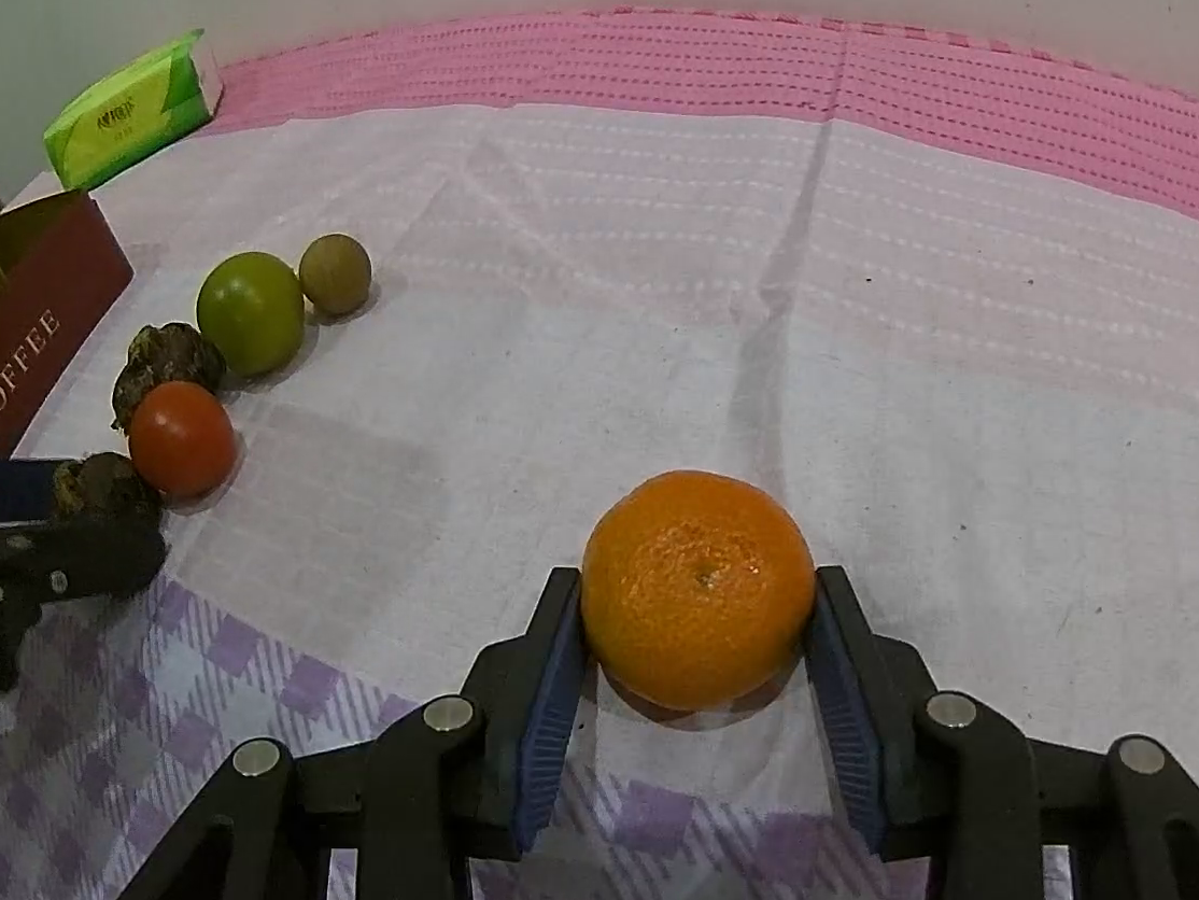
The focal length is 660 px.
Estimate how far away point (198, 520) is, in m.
0.14
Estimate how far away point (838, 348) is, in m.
0.17
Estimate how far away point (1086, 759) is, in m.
0.07
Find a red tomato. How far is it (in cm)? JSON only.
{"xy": [181, 431], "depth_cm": 13.0}
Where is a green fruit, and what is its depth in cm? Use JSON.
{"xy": [253, 300], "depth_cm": 15.5}
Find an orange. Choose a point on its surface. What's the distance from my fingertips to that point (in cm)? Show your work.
Where the fingertips would meet: at (701, 597), depth ≈ 12.9 cm
Orange: at (695, 581), depth ≈ 10.1 cm
Forward = object depth - fingertip depth = 10.1 - 12.9 = -2.8 cm
Right of the fingertips ≈ -0.1 cm
Down from the fingertips ≈ -1.1 cm
Distance = sqrt(forward^2 + right^2 + down^2) = sqrt((-2.8)^2 + (-0.1)^2 + (-1.1)^2) = 3.0 cm
